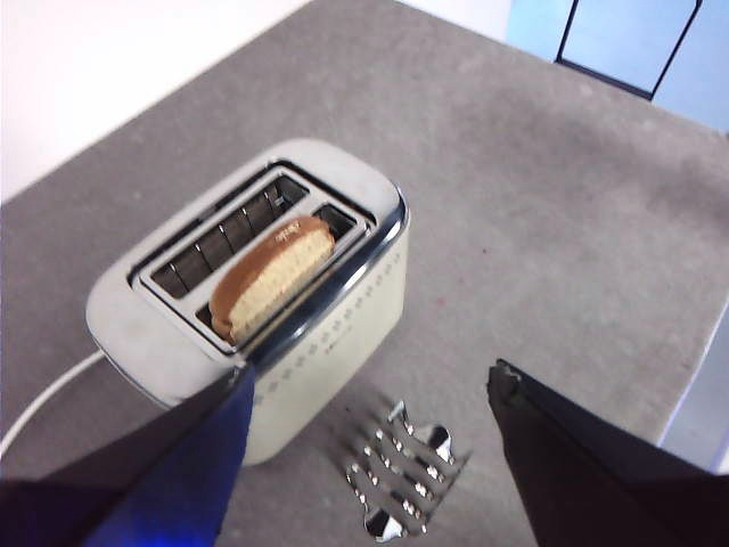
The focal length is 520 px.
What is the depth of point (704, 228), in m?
0.637
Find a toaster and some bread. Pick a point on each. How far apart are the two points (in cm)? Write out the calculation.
Toaster: at (148, 313), depth ≈ 37.6 cm
Bread: at (285, 261), depth ≈ 35.5 cm
Offset in the image plane ≈ 10.9 cm
Depth offset = 37.6 - 35.5 = 2.1 cm
Straight-line distance = √(offset in the image plane² + depth offset²) = √(10.9² + 2.1²) = 11.1 cm
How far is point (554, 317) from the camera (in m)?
0.573
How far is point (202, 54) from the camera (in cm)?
80.7
